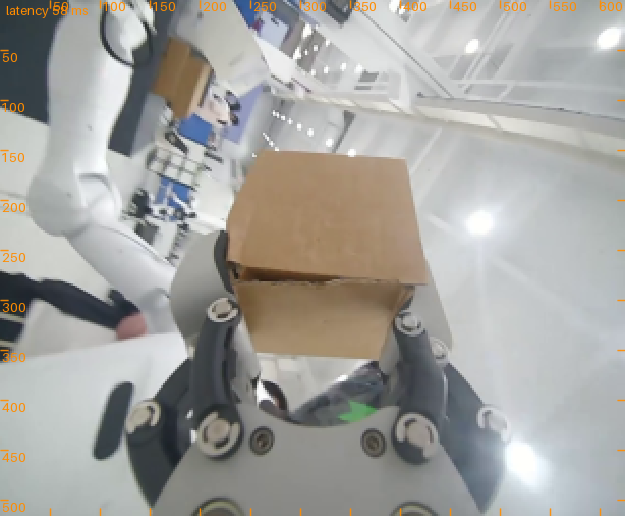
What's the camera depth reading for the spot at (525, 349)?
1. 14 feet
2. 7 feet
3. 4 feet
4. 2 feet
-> 1
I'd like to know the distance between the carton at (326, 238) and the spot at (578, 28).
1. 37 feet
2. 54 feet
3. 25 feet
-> 3
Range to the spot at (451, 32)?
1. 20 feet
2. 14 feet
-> 1
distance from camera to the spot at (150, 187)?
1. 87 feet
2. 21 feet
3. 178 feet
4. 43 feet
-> 2
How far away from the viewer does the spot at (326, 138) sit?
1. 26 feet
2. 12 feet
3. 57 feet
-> 1
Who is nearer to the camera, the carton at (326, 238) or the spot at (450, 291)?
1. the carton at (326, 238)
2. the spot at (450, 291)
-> 1
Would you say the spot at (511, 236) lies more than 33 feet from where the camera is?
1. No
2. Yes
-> 1
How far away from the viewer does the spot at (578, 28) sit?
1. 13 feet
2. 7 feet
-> 1
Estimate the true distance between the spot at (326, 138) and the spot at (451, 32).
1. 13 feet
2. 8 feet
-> 1
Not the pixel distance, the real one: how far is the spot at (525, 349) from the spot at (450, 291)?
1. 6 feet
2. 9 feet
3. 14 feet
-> 1
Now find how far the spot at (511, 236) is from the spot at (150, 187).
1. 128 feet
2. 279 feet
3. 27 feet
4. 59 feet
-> 3
